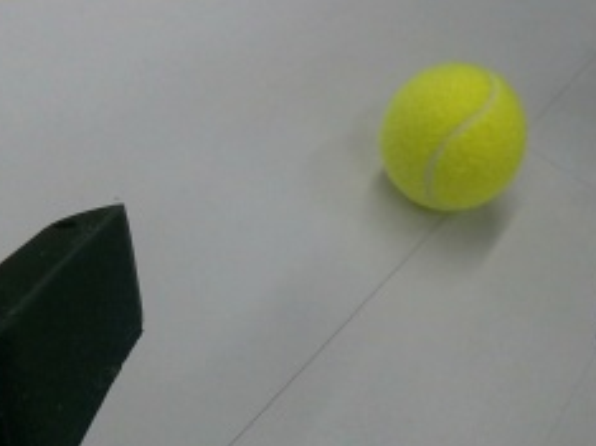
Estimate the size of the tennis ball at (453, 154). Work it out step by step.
Actual span ≈ 6.3 cm
Edge pixels: (453, 64), (453, 209)
Apparent span = 209 − 64 = 145 px
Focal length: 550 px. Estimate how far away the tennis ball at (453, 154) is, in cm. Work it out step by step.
Distance = focal length × actual span ÷ apparent span = 550 × 6.3 ÷ 145 = 23.9 cm
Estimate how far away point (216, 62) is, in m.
0.32
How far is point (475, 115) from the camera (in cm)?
22.9
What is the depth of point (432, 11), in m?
0.39
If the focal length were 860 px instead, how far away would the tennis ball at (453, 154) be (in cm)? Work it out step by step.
Distance = focal length × actual span ÷ apparent span = 860 × 6.3 ÷ 145 = 37.4 cm
